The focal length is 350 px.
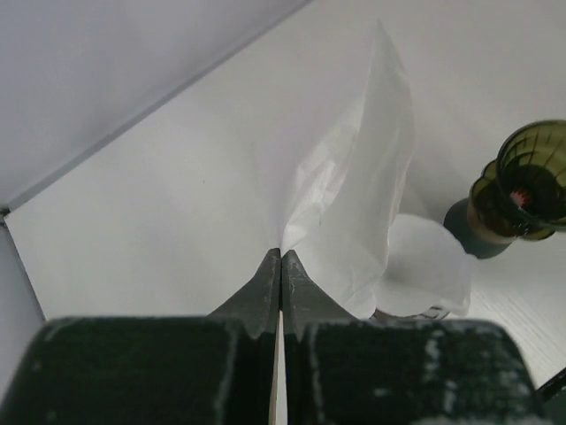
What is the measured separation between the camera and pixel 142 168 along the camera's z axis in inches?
23.98

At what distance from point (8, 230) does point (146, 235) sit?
0.29 metres

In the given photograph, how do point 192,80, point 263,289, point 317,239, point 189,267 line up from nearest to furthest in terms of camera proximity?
point 263,289 → point 317,239 → point 189,267 → point 192,80

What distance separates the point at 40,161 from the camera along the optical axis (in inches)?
24.52

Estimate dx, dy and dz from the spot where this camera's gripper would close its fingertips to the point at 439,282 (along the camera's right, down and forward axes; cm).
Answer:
(15.7, 5.0, 19.7)

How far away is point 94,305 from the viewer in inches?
21.85

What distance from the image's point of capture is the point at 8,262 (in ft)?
1.98

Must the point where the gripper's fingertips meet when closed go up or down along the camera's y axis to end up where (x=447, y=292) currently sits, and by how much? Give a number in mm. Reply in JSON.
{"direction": "down", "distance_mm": 55}

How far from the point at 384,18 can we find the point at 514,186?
41.0 centimetres

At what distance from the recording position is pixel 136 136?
62.9 cm

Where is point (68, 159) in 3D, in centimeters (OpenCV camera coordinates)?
(-40.9, -10.4, 64.4)

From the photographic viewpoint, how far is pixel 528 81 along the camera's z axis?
546 millimetres

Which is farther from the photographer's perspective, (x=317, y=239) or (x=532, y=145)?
(x=532, y=145)

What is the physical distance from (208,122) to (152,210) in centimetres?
18.2

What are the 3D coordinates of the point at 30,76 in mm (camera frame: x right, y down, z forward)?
(-373, -202, 499)

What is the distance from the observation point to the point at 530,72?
550mm

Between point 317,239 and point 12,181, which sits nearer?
point 317,239

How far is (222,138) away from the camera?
60.1 centimetres

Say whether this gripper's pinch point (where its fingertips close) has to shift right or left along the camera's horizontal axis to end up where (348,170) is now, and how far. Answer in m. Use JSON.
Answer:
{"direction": "right", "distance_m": 0.031}

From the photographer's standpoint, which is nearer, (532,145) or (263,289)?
(263,289)

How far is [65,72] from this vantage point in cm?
52.1

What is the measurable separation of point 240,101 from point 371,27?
27.0 cm

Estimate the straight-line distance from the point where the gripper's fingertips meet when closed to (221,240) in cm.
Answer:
41.5

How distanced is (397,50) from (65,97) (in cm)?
56.2

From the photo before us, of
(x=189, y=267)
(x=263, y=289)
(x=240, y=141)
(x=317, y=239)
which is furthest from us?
(x=240, y=141)

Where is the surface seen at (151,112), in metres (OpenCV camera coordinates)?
(-0.250, -0.191, 0.640)

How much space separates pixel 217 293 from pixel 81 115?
15.44 inches
